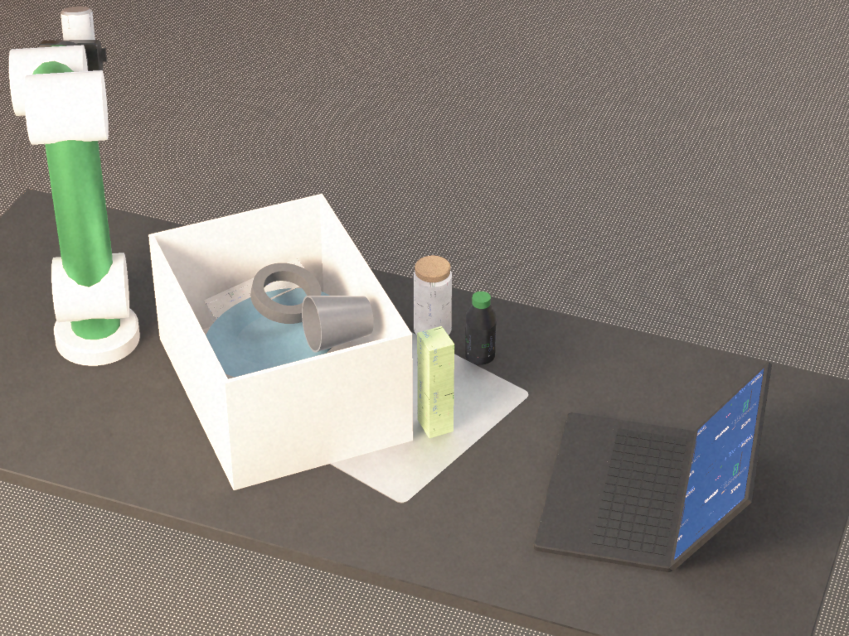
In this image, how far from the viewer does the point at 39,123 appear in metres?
3.061

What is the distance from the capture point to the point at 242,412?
3028 millimetres

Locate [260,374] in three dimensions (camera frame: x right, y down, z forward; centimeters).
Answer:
(-24.4, 8.5, 299.6)

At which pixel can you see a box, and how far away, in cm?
[435,382], 313.9 cm

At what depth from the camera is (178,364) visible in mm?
3300

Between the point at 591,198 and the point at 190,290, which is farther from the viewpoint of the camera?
the point at 591,198

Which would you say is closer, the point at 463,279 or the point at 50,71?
the point at 50,71

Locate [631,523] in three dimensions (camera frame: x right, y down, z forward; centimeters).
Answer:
(31.4, 31.3, 304.4)

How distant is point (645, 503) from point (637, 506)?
1.3cm

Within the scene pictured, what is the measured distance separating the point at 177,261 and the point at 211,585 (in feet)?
2.906

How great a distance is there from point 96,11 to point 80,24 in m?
2.307

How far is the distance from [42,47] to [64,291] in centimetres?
39.8

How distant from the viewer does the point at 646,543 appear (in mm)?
3013

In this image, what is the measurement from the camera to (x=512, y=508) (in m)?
3.089

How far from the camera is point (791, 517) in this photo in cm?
307.4

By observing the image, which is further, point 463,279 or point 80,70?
point 463,279

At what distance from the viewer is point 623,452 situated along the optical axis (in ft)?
10.397

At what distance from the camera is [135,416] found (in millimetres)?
3255
